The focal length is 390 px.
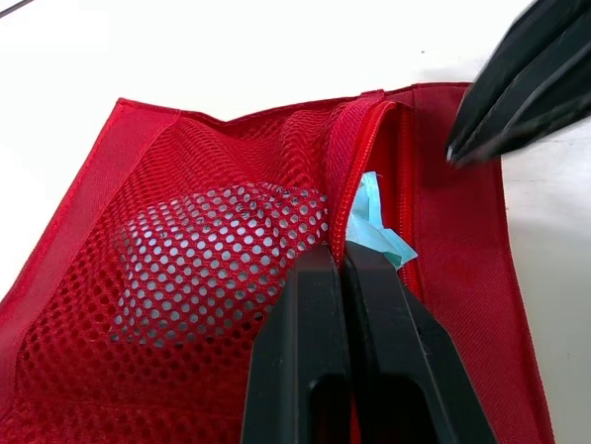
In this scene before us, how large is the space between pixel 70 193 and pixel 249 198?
0.401 ft

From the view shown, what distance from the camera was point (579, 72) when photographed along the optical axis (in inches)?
3.59

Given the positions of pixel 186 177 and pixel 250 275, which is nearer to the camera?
pixel 250 275

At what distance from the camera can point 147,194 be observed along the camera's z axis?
6.00 inches

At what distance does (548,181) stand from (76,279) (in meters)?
0.18

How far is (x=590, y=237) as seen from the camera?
0.14 metres

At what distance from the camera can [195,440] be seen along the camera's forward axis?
95 mm

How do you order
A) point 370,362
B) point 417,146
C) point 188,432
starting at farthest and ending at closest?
point 417,146 > point 188,432 > point 370,362

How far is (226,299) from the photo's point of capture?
0.11m

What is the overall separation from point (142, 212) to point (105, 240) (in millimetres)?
19

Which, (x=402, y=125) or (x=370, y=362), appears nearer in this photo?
(x=370, y=362)

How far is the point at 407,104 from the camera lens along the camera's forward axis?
14.6cm

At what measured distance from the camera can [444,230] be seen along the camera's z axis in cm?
12.3

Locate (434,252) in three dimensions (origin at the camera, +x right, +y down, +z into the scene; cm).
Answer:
(4.3, 0.9, 11.9)

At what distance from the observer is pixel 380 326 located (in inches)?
2.41

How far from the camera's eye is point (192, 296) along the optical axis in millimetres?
109

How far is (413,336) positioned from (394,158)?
87 millimetres

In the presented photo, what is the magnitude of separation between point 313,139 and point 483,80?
0.177 feet

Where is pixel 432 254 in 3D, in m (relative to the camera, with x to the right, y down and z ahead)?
(0.042, 0.010, 0.118)

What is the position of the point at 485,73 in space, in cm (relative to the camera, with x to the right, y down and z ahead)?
(5.4, -4.2, 10.8)

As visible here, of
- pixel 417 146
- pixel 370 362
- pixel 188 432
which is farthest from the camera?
pixel 417 146

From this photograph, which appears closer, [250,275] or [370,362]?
[370,362]

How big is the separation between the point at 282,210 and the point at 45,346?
8.4 centimetres
